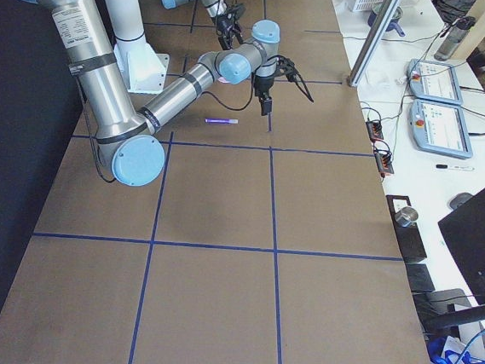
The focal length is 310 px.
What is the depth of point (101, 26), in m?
0.612
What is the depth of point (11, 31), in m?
0.965
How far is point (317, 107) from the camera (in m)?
1.366
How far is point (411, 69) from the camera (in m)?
1.620
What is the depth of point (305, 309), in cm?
91.2
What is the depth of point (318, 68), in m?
1.514
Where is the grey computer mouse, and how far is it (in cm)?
(460, 199), 118.2 cm
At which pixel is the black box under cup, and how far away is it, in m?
(410, 239), 1.066 m
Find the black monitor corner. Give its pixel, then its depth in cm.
(464, 228), 90.2 cm
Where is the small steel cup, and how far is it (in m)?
(406, 216), 1.084 m
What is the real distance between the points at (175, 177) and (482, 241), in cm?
92.8
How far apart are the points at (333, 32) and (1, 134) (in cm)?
158.5
